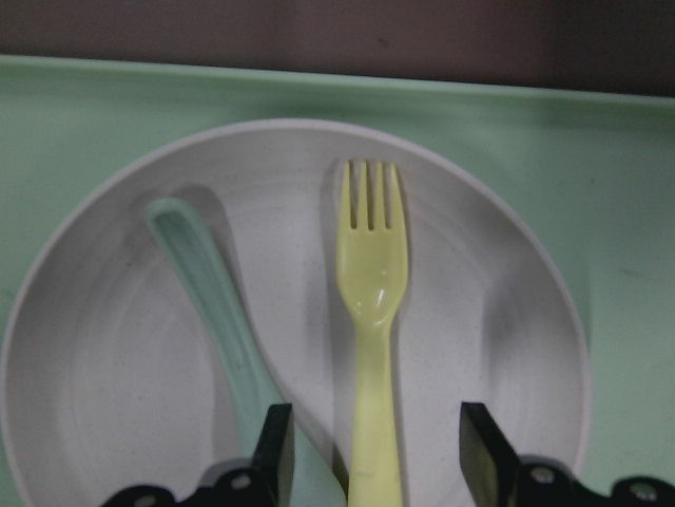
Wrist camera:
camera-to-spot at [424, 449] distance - 19 centimetres.
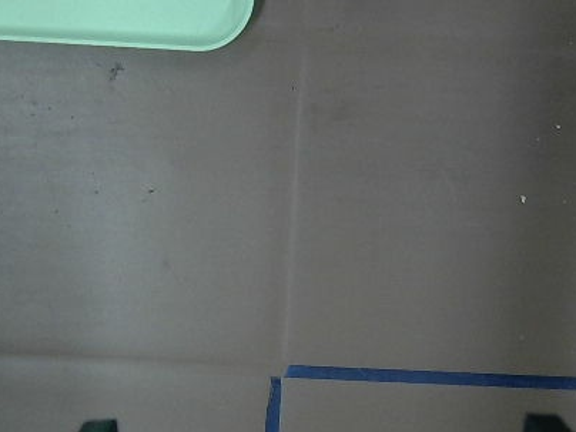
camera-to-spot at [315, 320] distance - 47 centimetres.
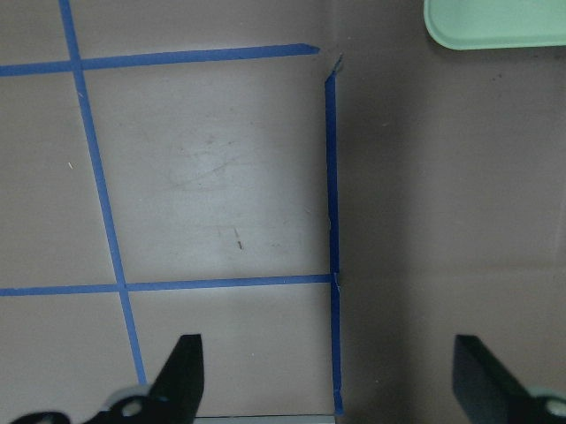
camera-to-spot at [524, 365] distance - 50 centimetres.
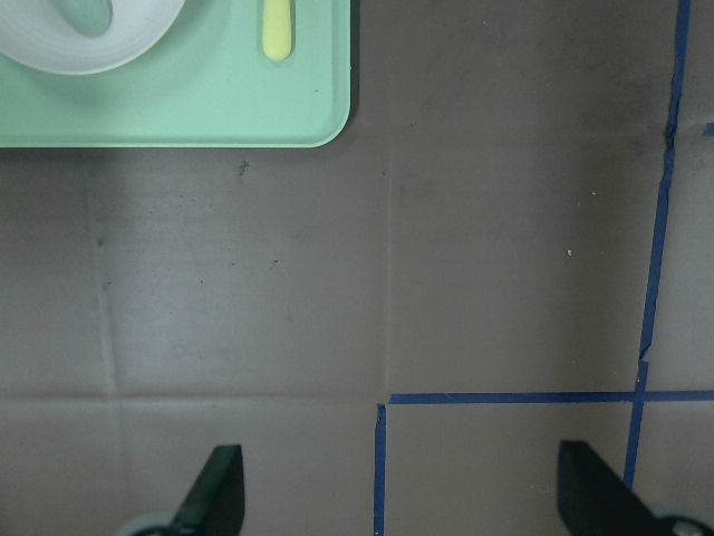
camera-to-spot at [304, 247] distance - 44 centimetres.
